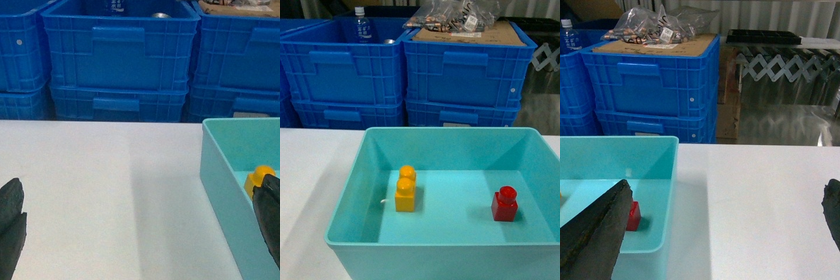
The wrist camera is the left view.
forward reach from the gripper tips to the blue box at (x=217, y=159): 21.8 cm
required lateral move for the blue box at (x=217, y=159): right
